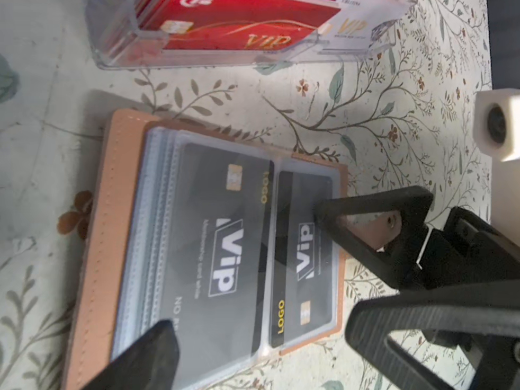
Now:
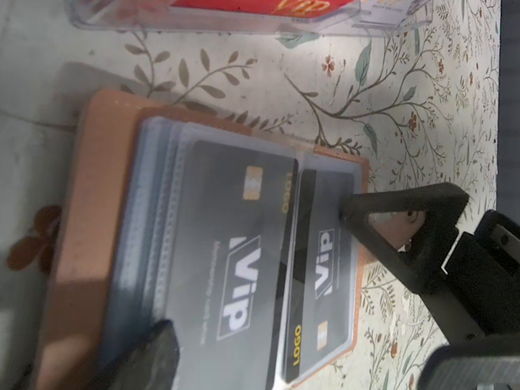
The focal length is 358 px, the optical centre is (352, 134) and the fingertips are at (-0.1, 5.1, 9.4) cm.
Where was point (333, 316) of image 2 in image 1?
[316, 298]
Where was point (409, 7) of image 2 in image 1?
[371, 34]
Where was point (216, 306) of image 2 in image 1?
[207, 269]
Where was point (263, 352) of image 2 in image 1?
[249, 316]
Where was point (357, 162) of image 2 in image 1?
[335, 167]
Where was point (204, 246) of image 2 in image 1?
[196, 222]
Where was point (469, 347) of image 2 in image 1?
[385, 301]
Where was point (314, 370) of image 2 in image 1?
[299, 342]
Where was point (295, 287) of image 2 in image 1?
[277, 267]
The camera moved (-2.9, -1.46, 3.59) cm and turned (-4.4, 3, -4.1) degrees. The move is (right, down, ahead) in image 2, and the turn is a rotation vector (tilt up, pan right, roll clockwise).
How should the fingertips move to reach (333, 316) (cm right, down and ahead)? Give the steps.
Same point in image 1: (316, 298)
Lens distortion: small
Corrected for the turn = (316, 298) rotated by (4.4, -3, 4.1) degrees = (288, 263)
Parallax in y = 263 - 316 = -53 px
Pixels from centre = 263 - 134 = 129 px
Depth = (focal length * move down - pixels from centre * move ahead) / parallax = (358 * (-1.46) - 129 * 3.59) / (-53) = (-522.68 - 463.11) / (-53) = -985.79 / (-53) = 18.6 cm
Right of the camera ≈ -1.0 cm
Down from the camera ≈ 8.8 cm
From the fingertips = (right, down, depth) - fingertips = (-1.0, 8.8, 18.6) - (-0.1, 5.1, 9.4) = (-0.9, 3.7, 9.2) cm
Between the fingers? no
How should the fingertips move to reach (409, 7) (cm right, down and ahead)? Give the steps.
Same point in image 1: (371, 34)
Lens distortion: small
Corrected for the turn = (371, 34) rotated by (4.4, -3, 4.1) degrees = (361, 5)
Parallax in x = 361 - 409 = -48 px
Pixels from centre = 361 - 352 = 9 px
Depth = (focal length * move right - pixels from centre * move ahead) / parallax = (358 * (-2.9) - 9 * 3.59) / (-48) = (-1038.2 - 32.31) / (-48) = -1070.51 / (-48) = 22.3 cm
Right of the camera ≈ 3.5 cm
Down from the camera ≈ -7.4 cm
From the fingertips = (right, down, depth) - fingertips = (3.5, -7.4, 22.3) - (-0.1, 5.1, 9.4) = (3.6, -12.5, 12.9) cm
Between the fingers? no
